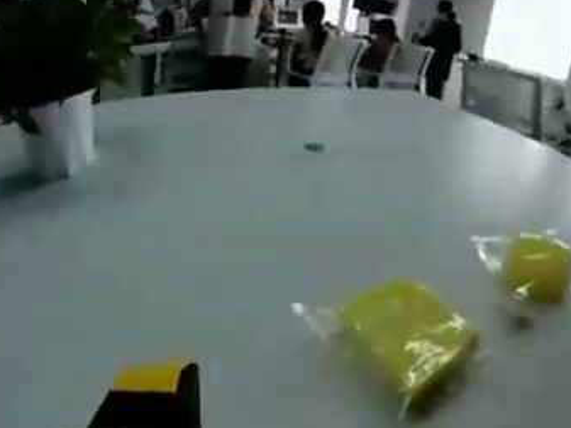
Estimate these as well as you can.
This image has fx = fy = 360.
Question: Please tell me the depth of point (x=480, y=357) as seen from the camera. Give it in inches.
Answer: 8.8 inches

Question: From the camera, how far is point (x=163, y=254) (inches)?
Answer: 12.9 inches

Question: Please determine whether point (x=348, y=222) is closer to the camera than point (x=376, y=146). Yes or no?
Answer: yes

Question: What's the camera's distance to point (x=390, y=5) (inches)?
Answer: 121.1 inches

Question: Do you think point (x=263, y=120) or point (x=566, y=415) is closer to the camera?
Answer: point (x=566, y=415)

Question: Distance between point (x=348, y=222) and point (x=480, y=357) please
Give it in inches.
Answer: 8.0 inches

